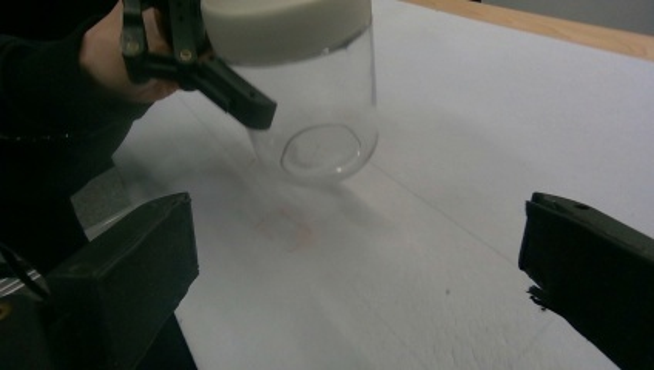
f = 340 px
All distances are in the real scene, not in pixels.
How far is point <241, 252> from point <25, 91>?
roughly 206mm

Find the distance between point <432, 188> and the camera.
roughly 279mm

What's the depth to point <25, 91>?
roughly 256mm

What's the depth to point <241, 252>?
roughly 267mm

